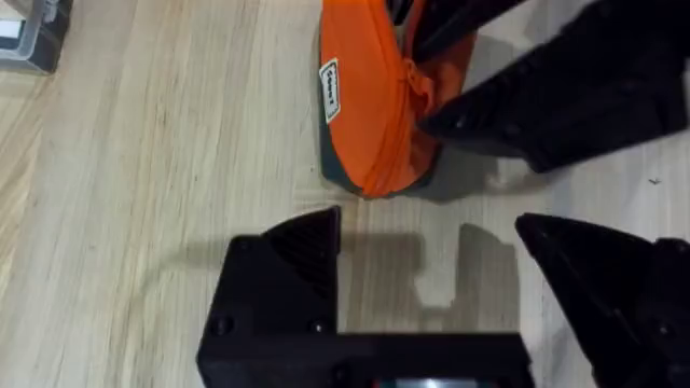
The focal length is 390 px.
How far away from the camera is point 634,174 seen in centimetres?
30.0

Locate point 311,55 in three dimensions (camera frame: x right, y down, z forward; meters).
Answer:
(-0.024, -0.110, 0.302)

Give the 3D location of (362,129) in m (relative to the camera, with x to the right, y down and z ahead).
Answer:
(0.013, -0.041, 0.235)

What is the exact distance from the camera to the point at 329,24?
9.18 inches

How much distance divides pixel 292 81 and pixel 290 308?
20.9 cm

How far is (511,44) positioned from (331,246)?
24.7 centimetres

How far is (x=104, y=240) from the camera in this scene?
0.272 meters

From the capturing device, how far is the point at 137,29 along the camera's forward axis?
0.980 feet

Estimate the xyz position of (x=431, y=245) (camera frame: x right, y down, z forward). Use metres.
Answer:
(0.065, 0.034, 0.283)

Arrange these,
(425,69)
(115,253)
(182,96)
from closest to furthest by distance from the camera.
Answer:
(425,69) → (115,253) → (182,96)

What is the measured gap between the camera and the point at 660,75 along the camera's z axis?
128 mm

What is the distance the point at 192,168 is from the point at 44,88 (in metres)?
0.125

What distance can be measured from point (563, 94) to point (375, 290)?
17.7 centimetres

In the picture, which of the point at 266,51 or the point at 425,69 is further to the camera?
the point at 266,51

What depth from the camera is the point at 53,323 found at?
26.2cm

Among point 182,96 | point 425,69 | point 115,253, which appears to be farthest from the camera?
point 182,96

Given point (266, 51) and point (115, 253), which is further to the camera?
point (266, 51)

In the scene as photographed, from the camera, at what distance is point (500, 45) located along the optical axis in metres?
0.312

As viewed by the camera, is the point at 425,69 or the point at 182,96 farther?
the point at 182,96

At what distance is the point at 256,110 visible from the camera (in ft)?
0.961

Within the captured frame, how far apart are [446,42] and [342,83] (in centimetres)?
6.4

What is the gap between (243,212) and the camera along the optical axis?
0.918 feet

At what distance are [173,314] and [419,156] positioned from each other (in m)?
0.194
